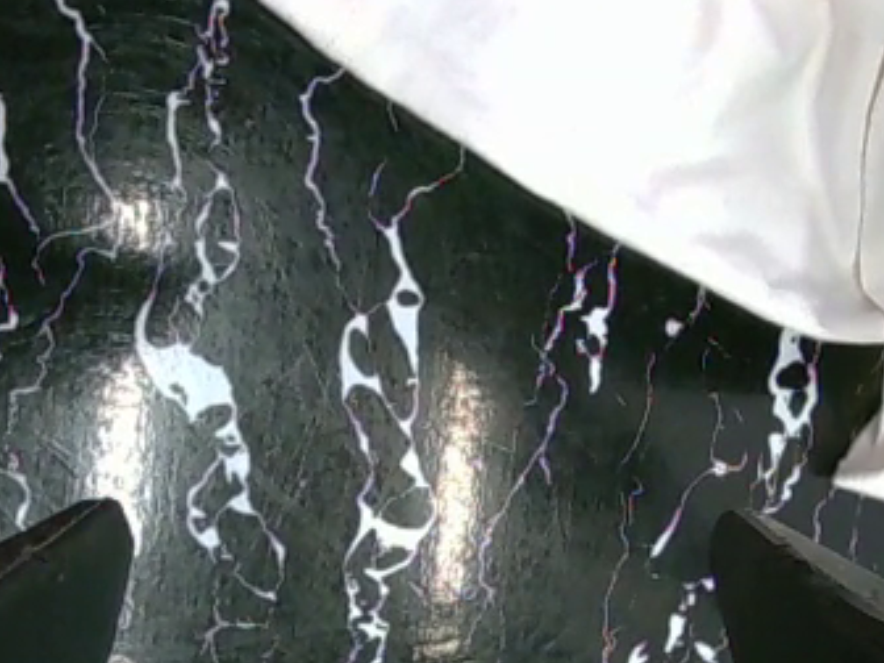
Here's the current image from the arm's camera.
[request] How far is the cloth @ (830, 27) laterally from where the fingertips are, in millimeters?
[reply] right by 127
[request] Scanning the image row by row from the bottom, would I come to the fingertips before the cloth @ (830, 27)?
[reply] yes
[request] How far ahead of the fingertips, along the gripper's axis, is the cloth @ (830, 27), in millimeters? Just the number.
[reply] 219
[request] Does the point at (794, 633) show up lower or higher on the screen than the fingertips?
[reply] lower
